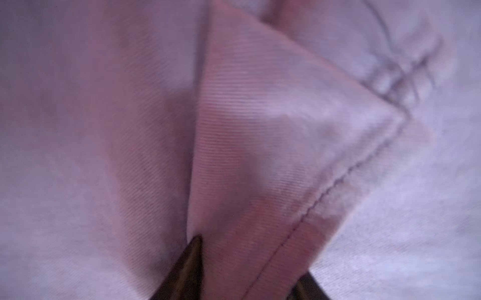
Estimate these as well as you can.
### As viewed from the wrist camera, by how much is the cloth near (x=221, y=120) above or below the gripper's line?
2.5 inches up

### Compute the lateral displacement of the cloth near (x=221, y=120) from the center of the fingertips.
0.3 inches left

